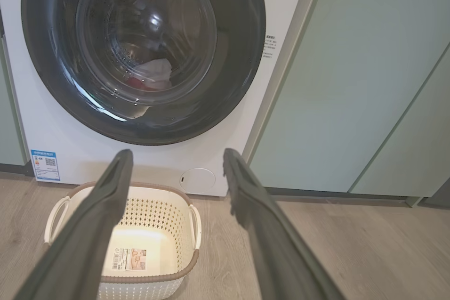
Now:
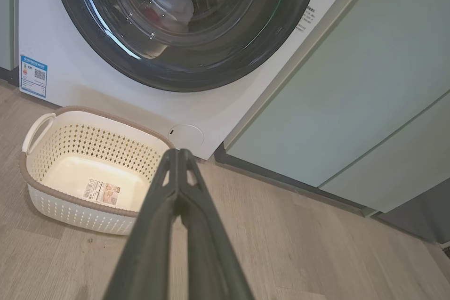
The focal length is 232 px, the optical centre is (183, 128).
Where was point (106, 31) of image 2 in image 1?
[99, 109]
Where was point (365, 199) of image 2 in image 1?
[403, 190]
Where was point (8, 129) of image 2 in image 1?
[32, 220]
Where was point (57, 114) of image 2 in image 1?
[71, 196]
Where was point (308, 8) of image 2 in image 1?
[267, 37]
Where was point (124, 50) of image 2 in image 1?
[119, 119]
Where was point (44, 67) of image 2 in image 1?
[53, 154]
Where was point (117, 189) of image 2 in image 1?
[143, 252]
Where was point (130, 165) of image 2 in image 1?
[151, 224]
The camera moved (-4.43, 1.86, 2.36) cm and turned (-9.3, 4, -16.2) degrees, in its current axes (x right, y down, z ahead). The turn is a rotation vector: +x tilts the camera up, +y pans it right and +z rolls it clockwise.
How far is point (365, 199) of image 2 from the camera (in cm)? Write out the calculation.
In image 1: (403, 190)
Lens distortion: too large to triangulate
Depth ≈ 91.4 cm
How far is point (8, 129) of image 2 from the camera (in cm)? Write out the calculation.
In image 1: (32, 220)
Lens distortion: small
Without the rotation = (32, 220) rotated by (9.3, -4, 16.2) degrees = (-1, 135)
Disparity in x = -1 - 8 = -9 px, too small to triangulate
Depth ≈ 59.1 cm
